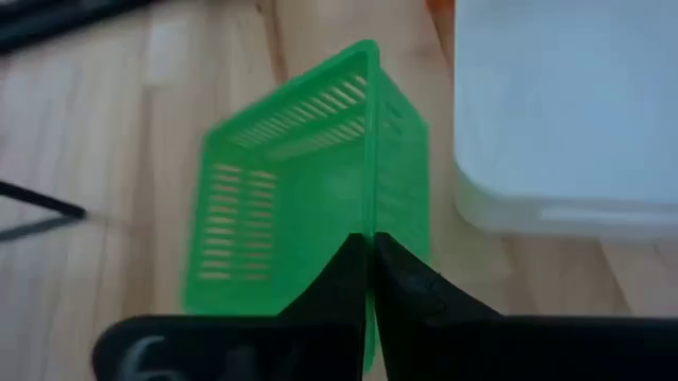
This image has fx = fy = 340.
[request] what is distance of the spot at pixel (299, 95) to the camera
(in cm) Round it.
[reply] approx. 15 centimetres
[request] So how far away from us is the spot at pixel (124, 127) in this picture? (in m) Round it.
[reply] approx. 0.31 metres
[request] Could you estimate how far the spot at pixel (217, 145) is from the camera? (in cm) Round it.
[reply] approx. 19 centimetres
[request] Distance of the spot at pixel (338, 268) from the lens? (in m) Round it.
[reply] approx. 0.08 metres
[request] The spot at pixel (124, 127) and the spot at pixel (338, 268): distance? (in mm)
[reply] approx. 319 millimetres
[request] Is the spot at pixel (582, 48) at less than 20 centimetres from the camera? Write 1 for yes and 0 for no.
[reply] 0
